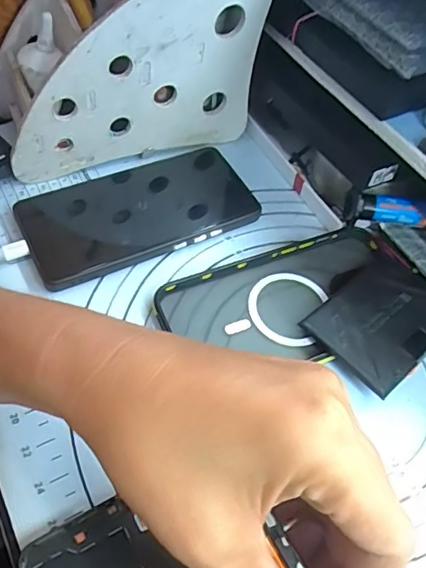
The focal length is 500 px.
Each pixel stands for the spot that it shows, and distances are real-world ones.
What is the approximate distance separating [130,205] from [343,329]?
210 mm

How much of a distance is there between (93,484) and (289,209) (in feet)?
0.77

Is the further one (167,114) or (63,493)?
(167,114)

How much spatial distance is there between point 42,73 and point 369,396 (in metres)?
0.28

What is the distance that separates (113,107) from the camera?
0.33 m

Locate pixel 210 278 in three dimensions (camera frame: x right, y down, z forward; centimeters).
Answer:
(-0.2, -0.3, 32.9)

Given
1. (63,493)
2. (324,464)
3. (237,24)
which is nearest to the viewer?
(324,464)

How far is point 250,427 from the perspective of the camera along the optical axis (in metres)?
0.15

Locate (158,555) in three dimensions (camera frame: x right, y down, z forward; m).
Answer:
(-0.027, 0.130, 0.239)

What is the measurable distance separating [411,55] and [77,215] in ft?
0.85

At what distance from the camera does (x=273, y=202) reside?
0.38 m

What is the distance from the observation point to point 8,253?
1.019ft

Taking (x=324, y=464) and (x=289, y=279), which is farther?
(x=289, y=279)

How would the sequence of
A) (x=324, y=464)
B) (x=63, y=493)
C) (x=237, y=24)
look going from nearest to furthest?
(x=324, y=464) → (x=63, y=493) → (x=237, y=24)

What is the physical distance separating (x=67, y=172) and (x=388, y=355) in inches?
9.93

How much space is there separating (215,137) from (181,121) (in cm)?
3.8

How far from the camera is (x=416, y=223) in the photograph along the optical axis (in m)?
0.34

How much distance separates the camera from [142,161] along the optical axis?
0.39 meters

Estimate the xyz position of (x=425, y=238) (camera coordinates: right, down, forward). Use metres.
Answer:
(0.145, -0.031, 0.351)

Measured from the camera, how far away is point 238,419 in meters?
0.15

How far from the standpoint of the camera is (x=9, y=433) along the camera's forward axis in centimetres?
26.1

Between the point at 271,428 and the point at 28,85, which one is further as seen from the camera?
the point at 28,85

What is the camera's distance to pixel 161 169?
1.314ft
